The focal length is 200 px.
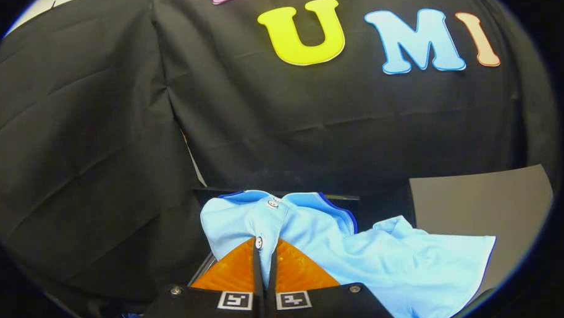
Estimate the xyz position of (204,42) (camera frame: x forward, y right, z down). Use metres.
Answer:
(0.672, -0.317, -0.563)

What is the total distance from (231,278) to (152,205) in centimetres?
81.0

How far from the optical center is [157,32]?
0.627 metres

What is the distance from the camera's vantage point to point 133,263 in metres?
0.580

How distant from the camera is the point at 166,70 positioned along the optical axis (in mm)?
707

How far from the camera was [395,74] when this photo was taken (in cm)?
62.0

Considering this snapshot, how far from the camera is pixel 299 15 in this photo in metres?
0.596

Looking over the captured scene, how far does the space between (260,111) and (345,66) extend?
1.316 ft

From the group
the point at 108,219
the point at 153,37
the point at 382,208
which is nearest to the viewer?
the point at 108,219

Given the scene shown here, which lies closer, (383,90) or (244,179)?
(383,90)

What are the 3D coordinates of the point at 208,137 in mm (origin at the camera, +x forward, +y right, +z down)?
(843, -322, -107)

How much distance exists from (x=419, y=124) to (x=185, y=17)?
114.1cm

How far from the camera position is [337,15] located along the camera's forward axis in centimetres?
56.5

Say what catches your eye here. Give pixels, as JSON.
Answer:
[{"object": "shirt", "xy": [362, 257]}, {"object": "grey panel", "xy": [480, 208]}]

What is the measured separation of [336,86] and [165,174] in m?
0.807

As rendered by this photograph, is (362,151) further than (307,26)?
Yes

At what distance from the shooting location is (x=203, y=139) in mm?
842

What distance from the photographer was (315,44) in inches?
25.87
